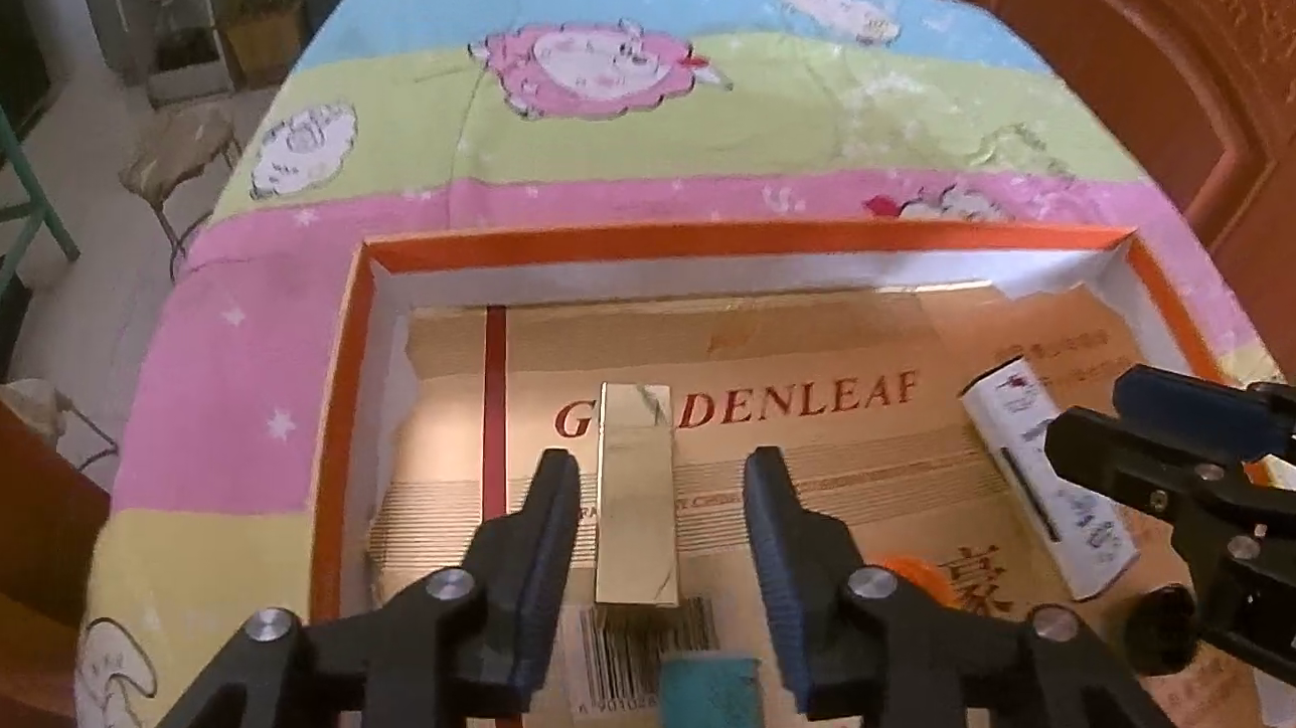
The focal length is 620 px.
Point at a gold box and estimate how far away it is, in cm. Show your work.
Location: (636, 493)
Endpoints: (596, 495), (675, 495)
Apparent size = 675 - 596 = 79 px
Real size: about 1.8 cm
Depth = focal length * real size / apparent size = 620 * 1.8 / 79 = 14.1 cm
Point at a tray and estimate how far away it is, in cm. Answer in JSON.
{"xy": [339, 408], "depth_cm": 13.5}
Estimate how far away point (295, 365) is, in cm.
17.0
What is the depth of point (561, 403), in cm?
17.1
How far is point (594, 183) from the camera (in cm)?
23.9
